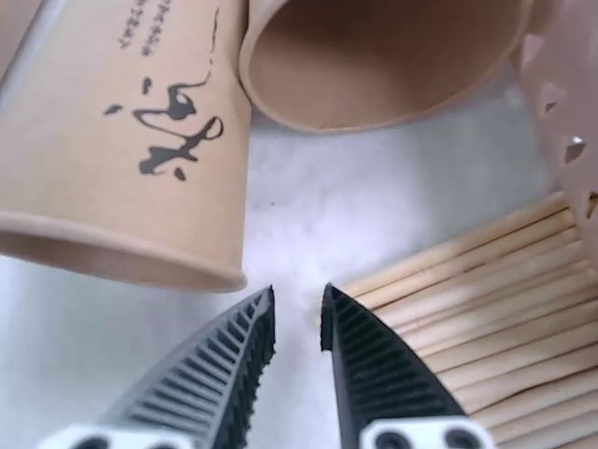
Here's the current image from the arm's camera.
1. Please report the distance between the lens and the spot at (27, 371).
141mm.
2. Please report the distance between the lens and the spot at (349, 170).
137mm.
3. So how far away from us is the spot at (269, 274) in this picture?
136mm.
